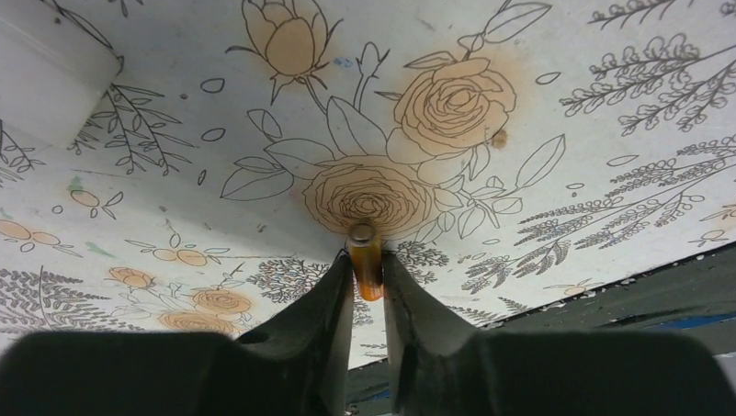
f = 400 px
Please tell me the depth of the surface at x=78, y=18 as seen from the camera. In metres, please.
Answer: I'd say 0.077 metres.
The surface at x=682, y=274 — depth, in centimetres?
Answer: Approximately 14.8 centimetres.
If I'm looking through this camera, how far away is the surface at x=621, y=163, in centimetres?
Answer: Around 10.3 centimetres.
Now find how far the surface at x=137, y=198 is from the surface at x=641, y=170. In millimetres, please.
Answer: Around 146 millimetres.
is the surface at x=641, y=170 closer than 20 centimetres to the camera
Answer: Yes
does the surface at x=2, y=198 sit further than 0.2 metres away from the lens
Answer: No
